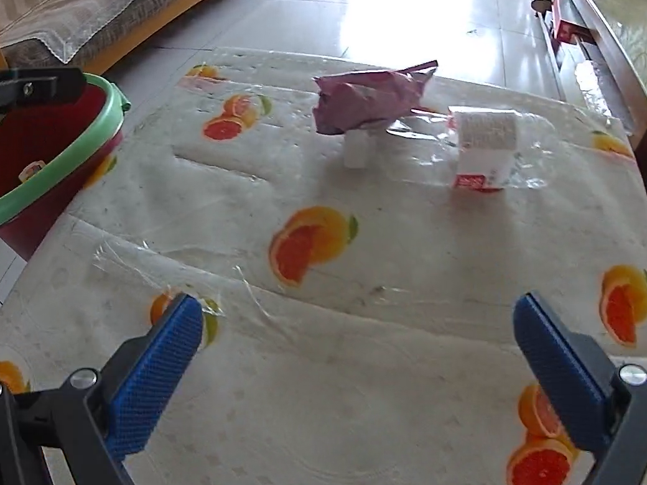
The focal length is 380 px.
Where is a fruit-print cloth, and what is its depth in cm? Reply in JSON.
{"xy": [349, 413], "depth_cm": 19.0}
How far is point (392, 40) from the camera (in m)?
1.432
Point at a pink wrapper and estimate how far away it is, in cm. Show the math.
Location: (359, 99)
Edge pixels: (373, 70), (380, 123)
Size in the image = sqrt((380 - 373)^2 + (123 - 70)^2) = 53 px
Real size: about 4.6 cm
Depth = focal length * real size / size in the image = 380 * 4.6 / 53 = 33.0 cm
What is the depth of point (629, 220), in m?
0.281
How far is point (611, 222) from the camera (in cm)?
27.9
